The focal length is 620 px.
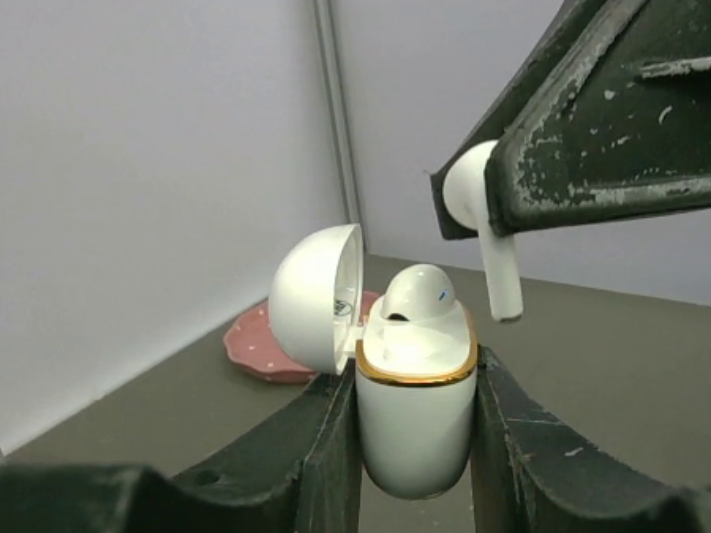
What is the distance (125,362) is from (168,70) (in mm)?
347

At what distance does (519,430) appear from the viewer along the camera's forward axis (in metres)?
0.091

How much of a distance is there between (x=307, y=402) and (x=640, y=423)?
497 millimetres

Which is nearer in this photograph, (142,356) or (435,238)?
(142,356)

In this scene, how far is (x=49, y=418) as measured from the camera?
67.9cm

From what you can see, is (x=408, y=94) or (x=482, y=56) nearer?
(x=482, y=56)

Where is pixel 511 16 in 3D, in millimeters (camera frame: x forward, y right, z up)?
(760, 195, 311)

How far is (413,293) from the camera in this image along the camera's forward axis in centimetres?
12.0

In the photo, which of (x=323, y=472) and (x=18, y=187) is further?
(x=18, y=187)

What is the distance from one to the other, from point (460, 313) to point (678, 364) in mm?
563

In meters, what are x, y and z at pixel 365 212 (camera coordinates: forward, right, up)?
(1.031, 0.019, 0.088)

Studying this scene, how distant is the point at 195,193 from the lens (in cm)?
80.1

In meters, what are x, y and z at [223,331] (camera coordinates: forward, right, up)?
(0.798, -0.165, -0.083)

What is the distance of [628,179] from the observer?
10.4cm

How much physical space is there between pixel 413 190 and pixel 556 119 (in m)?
0.859

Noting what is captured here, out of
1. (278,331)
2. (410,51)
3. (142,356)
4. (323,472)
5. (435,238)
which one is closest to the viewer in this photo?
(323,472)

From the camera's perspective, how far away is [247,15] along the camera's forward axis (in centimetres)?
83.0

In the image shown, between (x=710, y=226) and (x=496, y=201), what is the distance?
729mm

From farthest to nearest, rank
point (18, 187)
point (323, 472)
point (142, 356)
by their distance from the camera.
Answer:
point (142, 356)
point (18, 187)
point (323, 472)

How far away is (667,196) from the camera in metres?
0.104

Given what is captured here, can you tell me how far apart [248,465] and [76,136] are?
26.58 inches

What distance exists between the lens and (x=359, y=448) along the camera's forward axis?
116mm

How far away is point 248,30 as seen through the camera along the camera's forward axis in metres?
0.835
